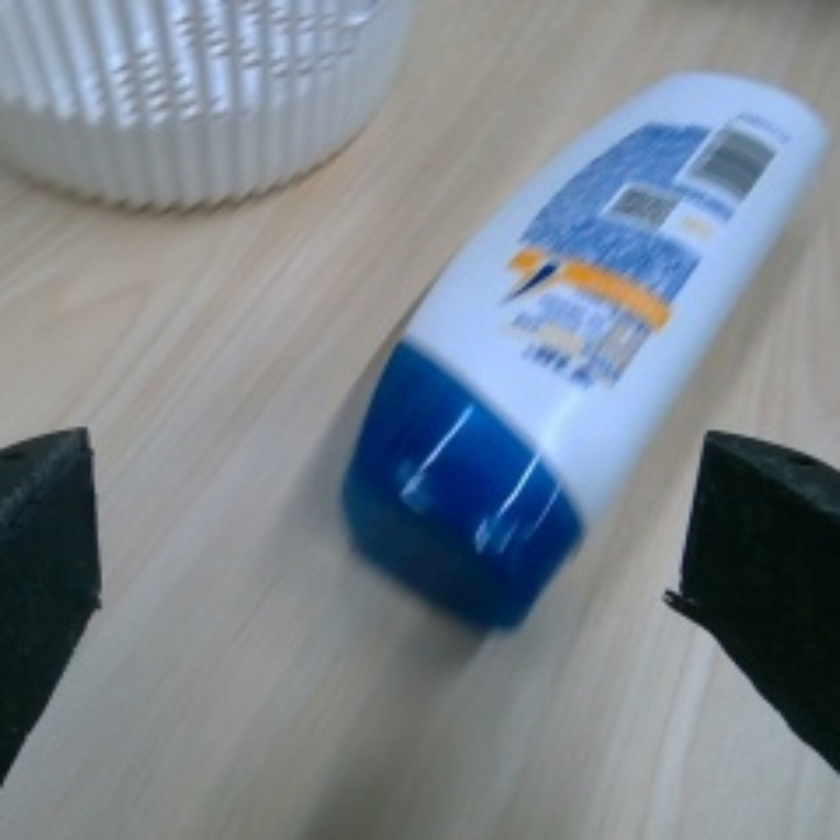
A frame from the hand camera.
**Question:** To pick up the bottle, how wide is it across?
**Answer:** 2.1 in

